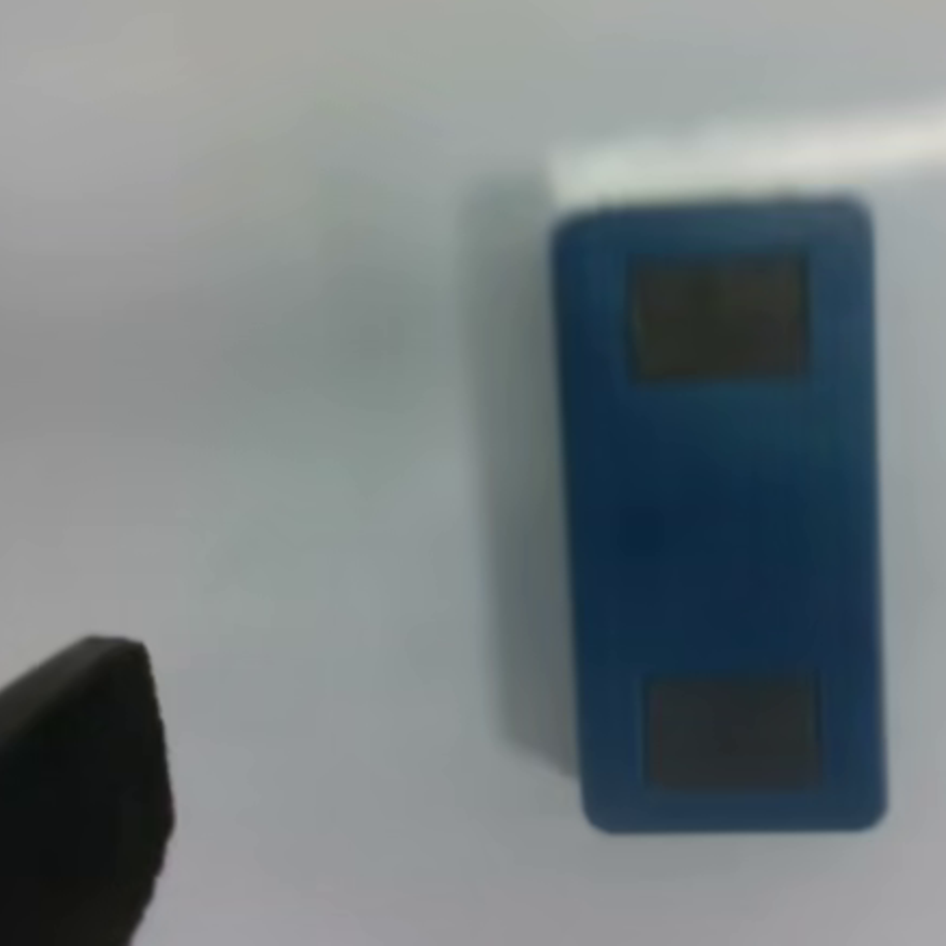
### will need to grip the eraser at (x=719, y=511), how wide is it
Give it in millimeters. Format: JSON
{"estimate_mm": 49}

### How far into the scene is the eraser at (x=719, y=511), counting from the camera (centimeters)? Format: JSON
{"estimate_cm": 20.6}

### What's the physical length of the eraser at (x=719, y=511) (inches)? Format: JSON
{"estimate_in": 4.0}

